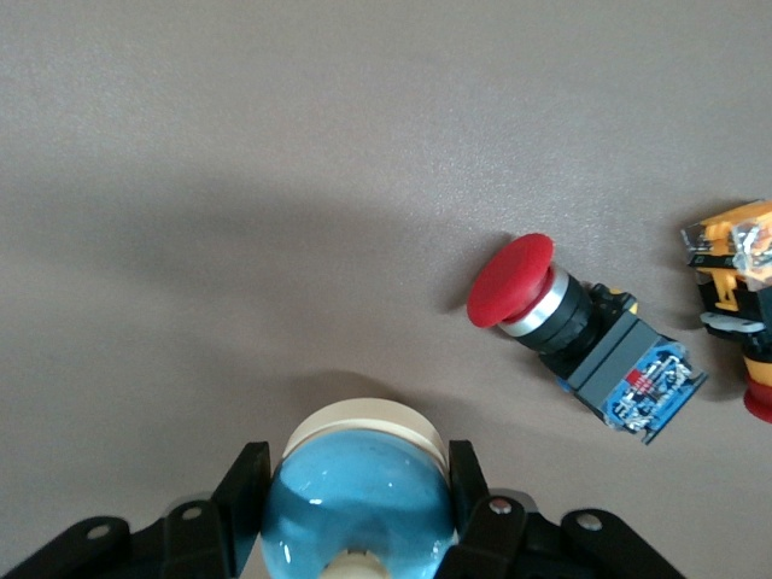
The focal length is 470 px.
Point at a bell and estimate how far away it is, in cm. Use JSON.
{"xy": [358, 507], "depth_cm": 12.5}
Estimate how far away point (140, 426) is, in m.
0.184
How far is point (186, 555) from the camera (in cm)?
9.1
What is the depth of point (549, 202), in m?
0.175
